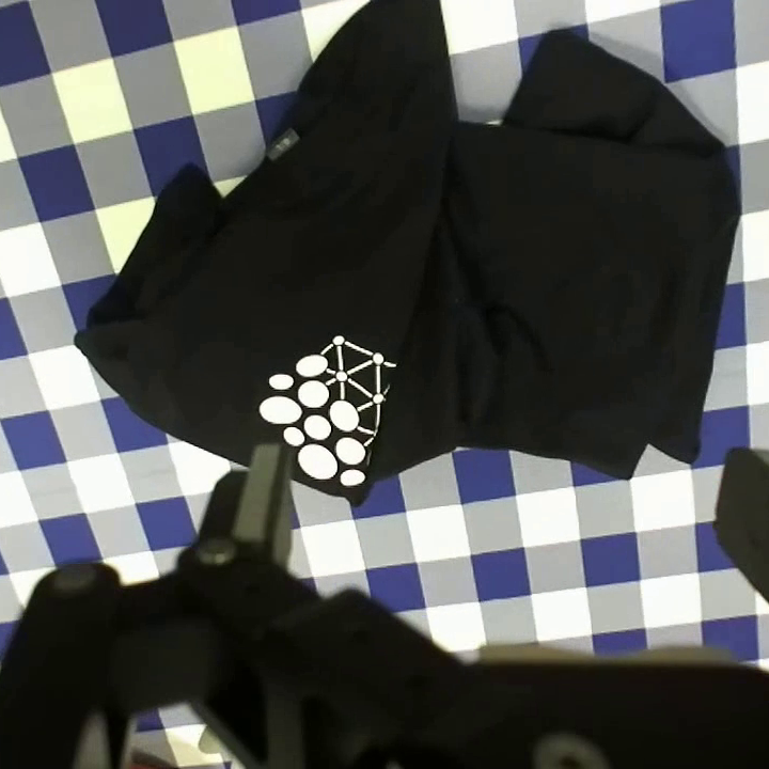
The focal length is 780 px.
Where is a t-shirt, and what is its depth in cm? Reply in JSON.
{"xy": [441, 289], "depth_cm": 50.5}
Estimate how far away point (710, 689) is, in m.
0.09
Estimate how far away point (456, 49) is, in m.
0.47
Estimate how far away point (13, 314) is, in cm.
55.3
